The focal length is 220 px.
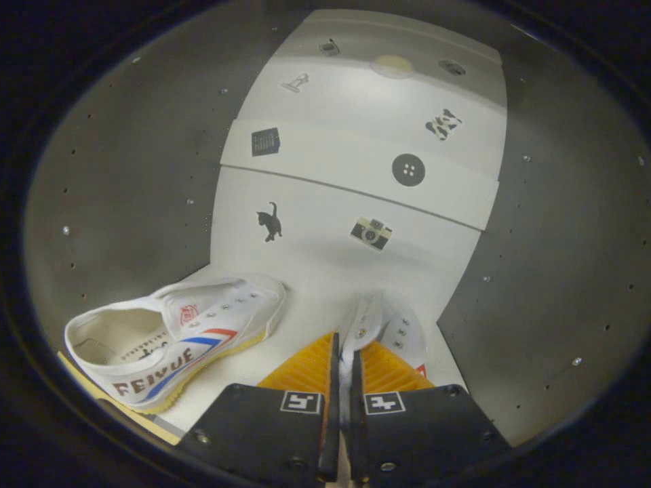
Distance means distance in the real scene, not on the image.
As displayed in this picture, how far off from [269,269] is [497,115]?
39.3 centimetres

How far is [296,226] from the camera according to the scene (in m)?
0.26

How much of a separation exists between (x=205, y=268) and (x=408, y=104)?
361 mm

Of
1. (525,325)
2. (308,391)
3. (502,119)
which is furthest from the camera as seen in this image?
(502,119)

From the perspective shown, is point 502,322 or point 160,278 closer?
point 502,322

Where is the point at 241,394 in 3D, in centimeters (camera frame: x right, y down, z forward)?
(-3.5, 6.6, 6.3)

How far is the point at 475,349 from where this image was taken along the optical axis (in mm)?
158

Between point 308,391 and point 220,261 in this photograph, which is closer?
point 308,391

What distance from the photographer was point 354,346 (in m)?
0.12

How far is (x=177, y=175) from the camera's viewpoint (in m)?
0.19

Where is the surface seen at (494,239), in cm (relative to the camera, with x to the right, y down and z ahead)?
(18.3, -0.8, 19.2)

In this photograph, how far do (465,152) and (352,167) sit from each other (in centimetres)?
13.8

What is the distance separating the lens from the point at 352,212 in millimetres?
242

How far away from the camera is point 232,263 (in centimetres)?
29.0

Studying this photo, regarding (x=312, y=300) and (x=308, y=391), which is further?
(x=312, y=300)

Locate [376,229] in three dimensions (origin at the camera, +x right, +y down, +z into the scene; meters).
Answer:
(0.057, -0.019, 0.242)

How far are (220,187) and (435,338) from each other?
353 millimetres

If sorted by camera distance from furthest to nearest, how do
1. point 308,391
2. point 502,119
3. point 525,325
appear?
point 502,119
point 525,325
point 308,391

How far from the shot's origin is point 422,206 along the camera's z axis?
8.90 inches

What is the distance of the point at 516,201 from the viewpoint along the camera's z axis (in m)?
0.16

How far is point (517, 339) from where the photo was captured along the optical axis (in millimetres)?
109

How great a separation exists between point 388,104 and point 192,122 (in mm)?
218

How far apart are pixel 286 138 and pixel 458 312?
311 millimetres
